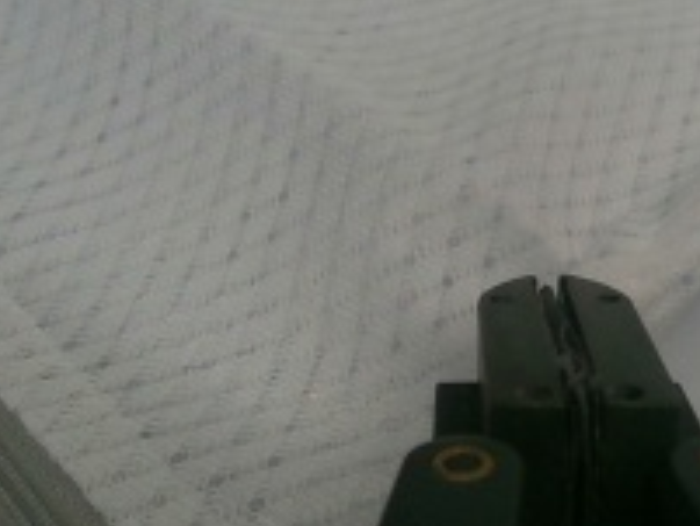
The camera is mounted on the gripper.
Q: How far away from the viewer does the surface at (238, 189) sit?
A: 15.5 cm
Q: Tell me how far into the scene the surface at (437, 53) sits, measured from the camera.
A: 17.2 cm
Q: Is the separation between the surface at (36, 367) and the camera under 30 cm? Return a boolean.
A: true
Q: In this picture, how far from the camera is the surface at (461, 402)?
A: 8.8 cm
